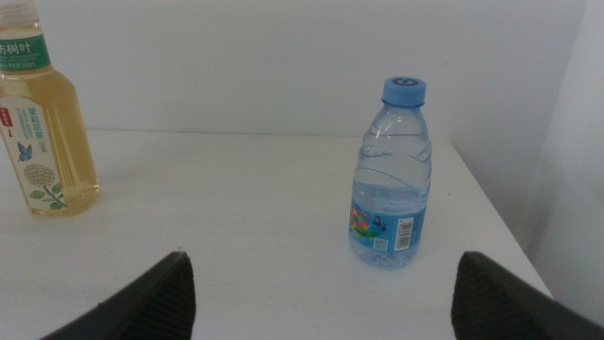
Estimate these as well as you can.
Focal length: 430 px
### Sideways adjustment for the bottle at pixel (391, 183)? Answer in a sentence.
The arm's lateral step to align the jaws with the bottle at pixel (391, 183) is 65 mm to the right.

### How far does the TCP still need to travel forward to reach the level of the bottle at pixel (391, 183)? Answer in a sentence.
The approach depth from the fingertips to the bottle at pixel (391, 183) is about 216 mm.

